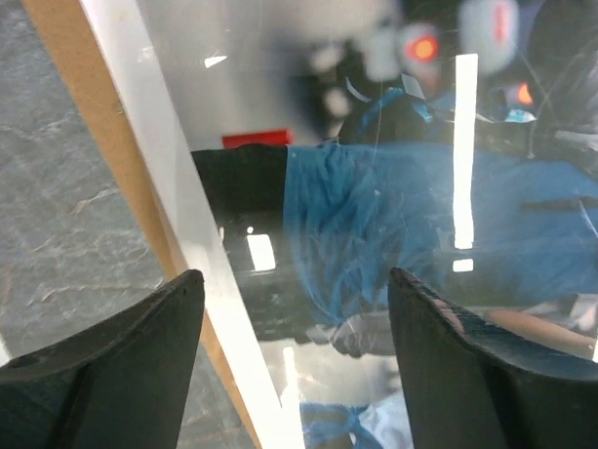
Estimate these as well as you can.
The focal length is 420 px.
(1) camera distance: the spot at pixel x=413, y=335 less than the brown backing board seen at x=78, y=67?
Solution: yes
(2) what is distance of the spot at pixel x=202, y=17 to the camera
Solution: about 12.9 cm
(3) Please tell me the depth of the spot at pixel x=319, y=209 as seen from the camera.
Solution: about 15.8 cm
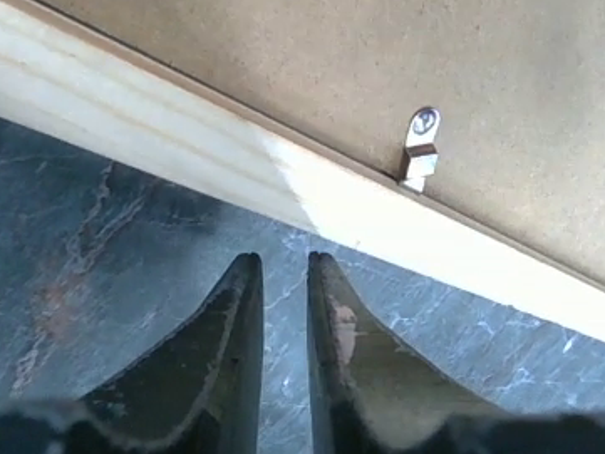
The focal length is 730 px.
(4) camera distance: the spot at pixel x=168, y=103 less than the metal clip seen at x=421, y=143?
Solution: yes
(5) what is distance of the spot at pixel x=495, y=232 to the camera
Solution: about 18.9 cm
(6) Please tell me the depth of the spot at pixel x=439, y=299 as seen from the camera.
Solution: about 21.2 cm
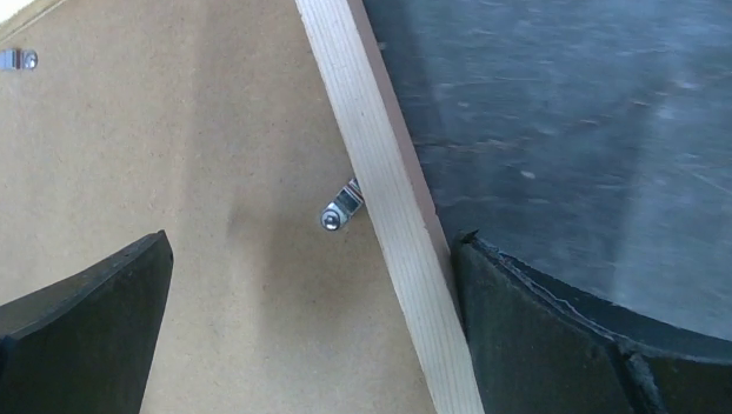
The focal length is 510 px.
(7) what is distance of the clip seen at x=341, y=208 to the camera
Solution: about 16.7 cm
(8) Please tell me the depth of the rail seen at x=359, y=102 as seen from the camera.
Solution: about 15.3 cm
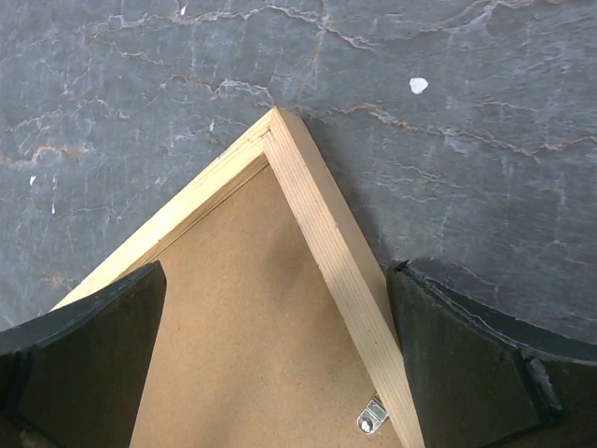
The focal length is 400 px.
(9) what is distance of the spot at pixel x=278, y=258 to the camera
Solution: about 18.3 cm
(10) Please tell me the depth of the small metal clip seen at x=368, y=414 as seen from the camera.
Solution: about 15.7 cm
